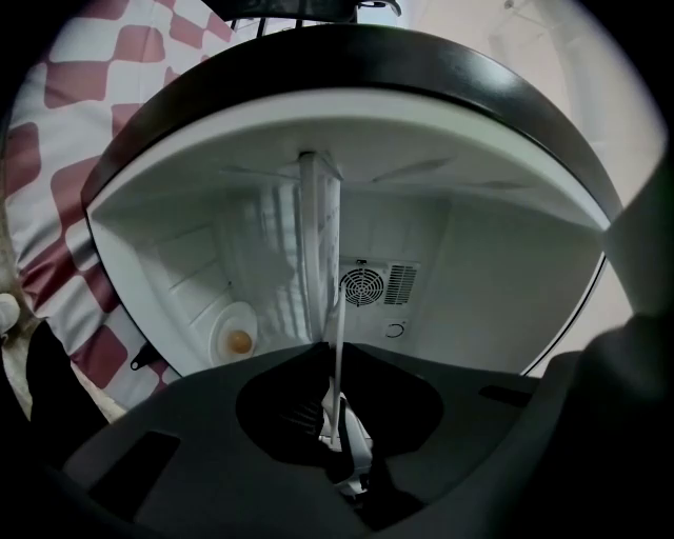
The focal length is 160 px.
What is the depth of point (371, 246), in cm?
25.2
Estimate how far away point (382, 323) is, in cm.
32.7
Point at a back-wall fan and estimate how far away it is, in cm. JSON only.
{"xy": [362, 286], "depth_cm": 27.8}
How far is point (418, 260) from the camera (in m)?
0.26
